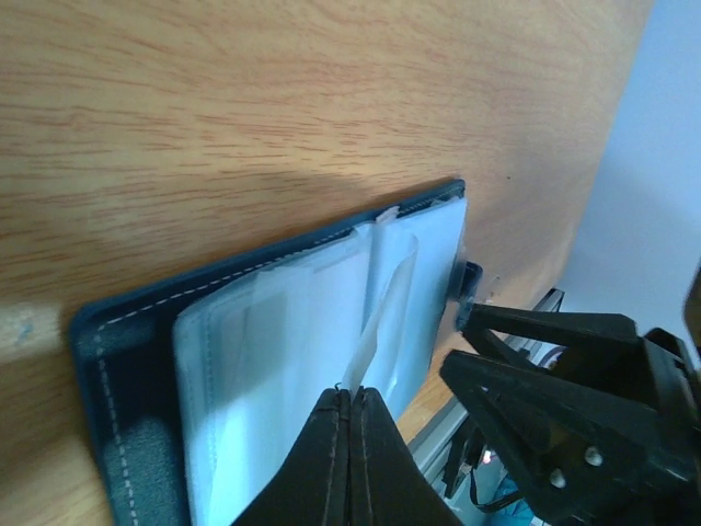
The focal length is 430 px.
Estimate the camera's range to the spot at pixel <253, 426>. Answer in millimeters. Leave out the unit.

111

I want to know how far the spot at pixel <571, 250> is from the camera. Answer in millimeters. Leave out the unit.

583

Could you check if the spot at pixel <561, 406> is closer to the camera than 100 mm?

Nope.

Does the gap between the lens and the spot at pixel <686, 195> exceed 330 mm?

Yep.

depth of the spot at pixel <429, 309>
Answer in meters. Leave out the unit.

0.196

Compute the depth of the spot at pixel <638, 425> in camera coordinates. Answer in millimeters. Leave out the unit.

151

